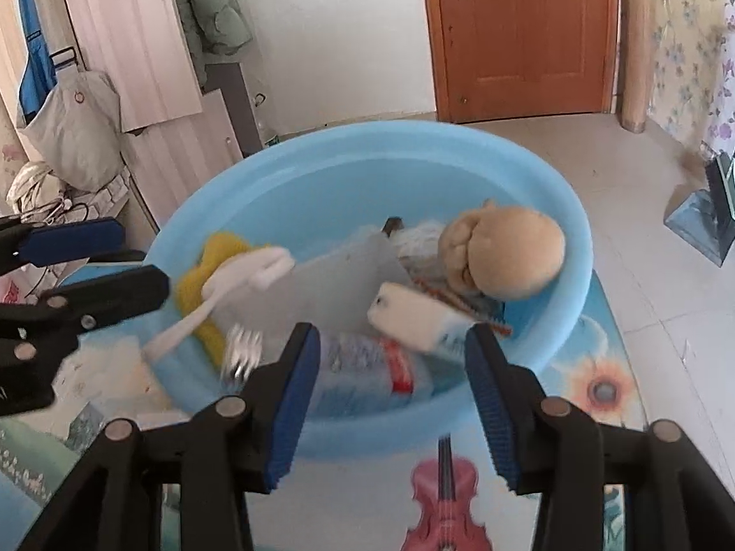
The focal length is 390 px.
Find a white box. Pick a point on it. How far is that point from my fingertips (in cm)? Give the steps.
Where the fingertips would meet: pixel (395, 338), depth ≈ 12.9 cm
White box: pixel (415, 320), depth ≈ 16.2 cm
Ahead = object depth - fingertip depth = 16.2 - 12.9 = 3.3 cm
Right of the fingertips ≈ 0.9 cm
Down from the fingertips ≈ 0.1 cm
Total distance = √(ahead² + right² + down²) = √(3.3² + 0.9² + 0.1²) = 3.4 cm
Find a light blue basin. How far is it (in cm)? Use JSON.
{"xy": [524, 176], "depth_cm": 22.9}
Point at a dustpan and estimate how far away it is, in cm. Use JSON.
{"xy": [709, 220], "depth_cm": 96.1}
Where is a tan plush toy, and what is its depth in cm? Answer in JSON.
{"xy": [505, 259], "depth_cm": 15.7}
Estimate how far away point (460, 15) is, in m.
1.349
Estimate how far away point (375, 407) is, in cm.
13.1
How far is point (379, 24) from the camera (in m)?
1.363
